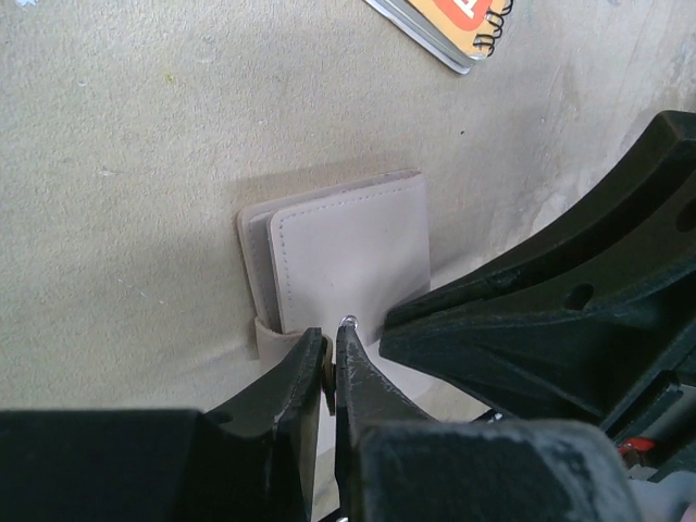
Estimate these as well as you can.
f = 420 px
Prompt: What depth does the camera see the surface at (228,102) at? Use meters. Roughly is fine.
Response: About 0.14 m

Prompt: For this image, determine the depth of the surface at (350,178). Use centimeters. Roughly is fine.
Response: About 17 cm

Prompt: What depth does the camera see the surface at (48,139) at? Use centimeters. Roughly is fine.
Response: About 11 cm

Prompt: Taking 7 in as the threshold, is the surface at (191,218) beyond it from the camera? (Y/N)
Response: N

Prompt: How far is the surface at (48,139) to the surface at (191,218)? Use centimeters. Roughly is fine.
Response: About 4 cm

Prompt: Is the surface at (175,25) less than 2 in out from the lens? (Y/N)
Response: N

